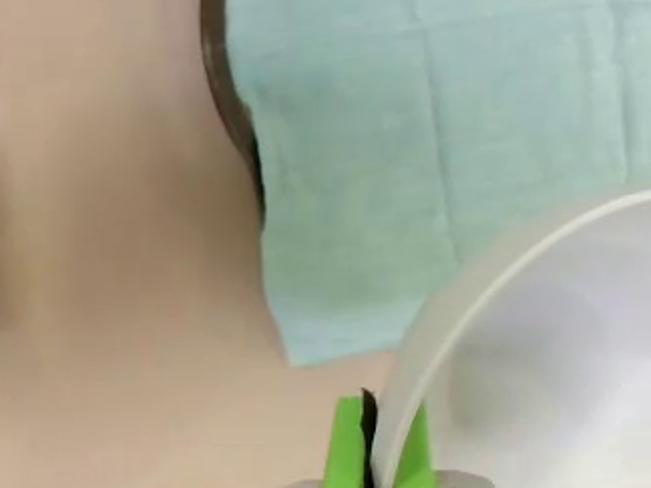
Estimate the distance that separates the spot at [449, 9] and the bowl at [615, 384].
Estimated: 0.221 m.
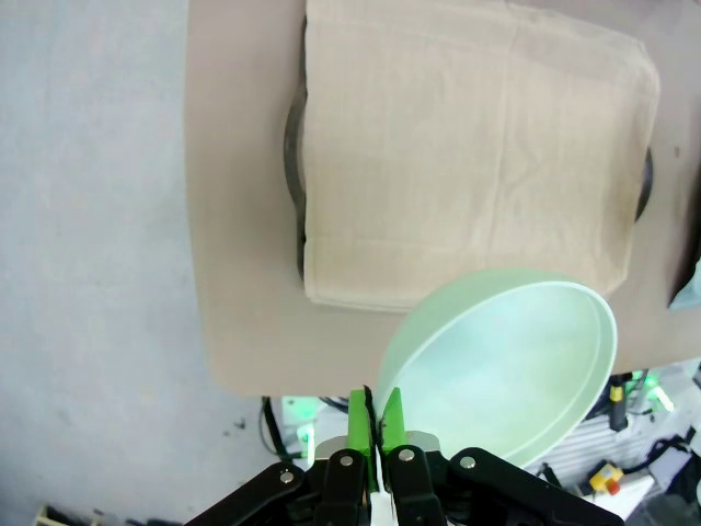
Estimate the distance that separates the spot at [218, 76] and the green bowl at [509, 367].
Estimated: 0.338 m.
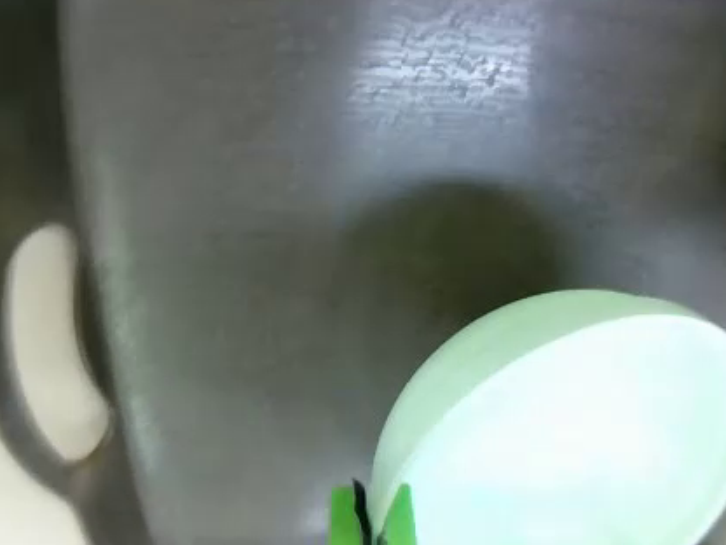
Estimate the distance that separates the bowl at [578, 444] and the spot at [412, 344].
Estimated: 0.063 m.
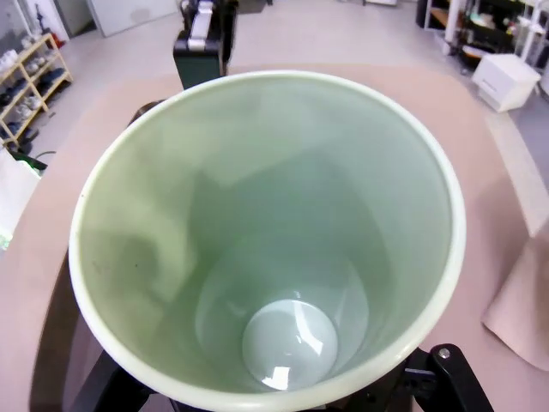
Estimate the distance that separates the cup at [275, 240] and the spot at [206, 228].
Estimated: 0.037 m.
